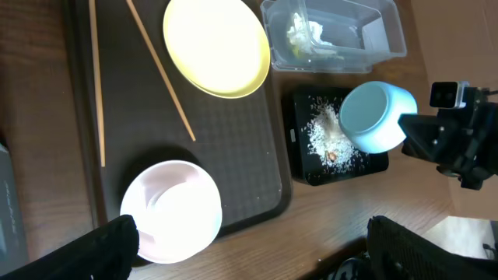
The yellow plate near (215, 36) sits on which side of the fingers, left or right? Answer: Left.
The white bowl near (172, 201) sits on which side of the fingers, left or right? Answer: Left.
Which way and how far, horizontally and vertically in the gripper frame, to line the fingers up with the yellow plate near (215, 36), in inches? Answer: You'd move 2.3 in left and 1.7 in up.
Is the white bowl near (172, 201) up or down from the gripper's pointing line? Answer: You'd move down.
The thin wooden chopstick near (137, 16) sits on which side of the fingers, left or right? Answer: Left.
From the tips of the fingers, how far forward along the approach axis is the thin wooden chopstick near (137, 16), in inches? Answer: Something like 12.6 in.
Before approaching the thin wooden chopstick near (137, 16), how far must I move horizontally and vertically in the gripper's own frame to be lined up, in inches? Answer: Shift 6.3 in left and 2.9 in up.
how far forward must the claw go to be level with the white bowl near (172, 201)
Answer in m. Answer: About 0.196 m.
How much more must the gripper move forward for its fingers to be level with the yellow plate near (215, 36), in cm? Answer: 37.6 cm forward.
